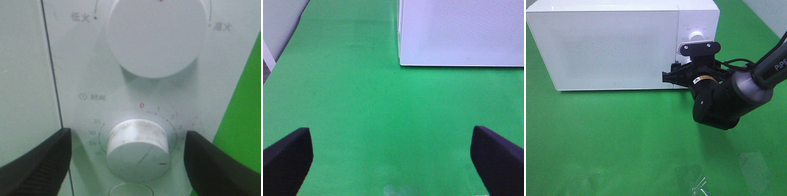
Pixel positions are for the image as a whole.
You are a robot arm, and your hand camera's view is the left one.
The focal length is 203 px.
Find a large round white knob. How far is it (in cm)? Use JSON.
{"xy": [157, 36], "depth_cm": 7.6}
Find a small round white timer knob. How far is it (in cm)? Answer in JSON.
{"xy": [136, 149], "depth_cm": 11.0}
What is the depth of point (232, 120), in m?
0.11
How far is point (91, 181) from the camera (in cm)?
15.1
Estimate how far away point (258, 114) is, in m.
0.09
